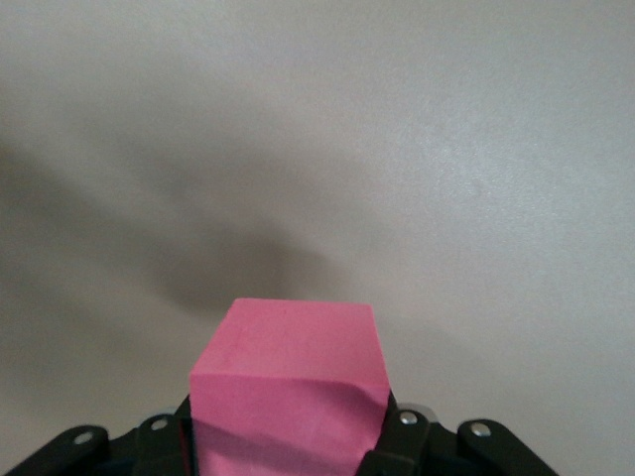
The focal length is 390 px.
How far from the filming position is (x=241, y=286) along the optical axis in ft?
0.875

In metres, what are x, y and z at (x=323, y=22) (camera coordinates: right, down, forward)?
(0.002, -0.128, 0.224)

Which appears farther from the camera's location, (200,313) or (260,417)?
(200,313)

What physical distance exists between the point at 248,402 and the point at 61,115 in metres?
0.243

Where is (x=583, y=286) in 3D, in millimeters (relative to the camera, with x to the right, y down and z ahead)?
(170, 30, 245)

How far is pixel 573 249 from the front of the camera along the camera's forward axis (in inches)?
9.48

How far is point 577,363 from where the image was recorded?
25.6cm

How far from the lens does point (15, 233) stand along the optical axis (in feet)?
0.893

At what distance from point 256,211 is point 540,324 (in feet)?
0.666

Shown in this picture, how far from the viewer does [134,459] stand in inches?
3.73

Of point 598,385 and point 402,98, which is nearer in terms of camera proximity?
point 402,98

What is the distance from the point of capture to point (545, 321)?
0.253m

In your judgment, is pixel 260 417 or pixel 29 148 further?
pixel 29 148

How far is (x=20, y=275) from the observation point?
0.279 m

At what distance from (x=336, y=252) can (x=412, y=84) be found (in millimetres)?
113

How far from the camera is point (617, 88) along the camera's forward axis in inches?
8.62

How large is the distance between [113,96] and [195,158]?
0.214ft

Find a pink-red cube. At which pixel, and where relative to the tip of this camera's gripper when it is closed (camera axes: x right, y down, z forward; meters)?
(288, 392), offset (0.002, -0.017, -0.056)
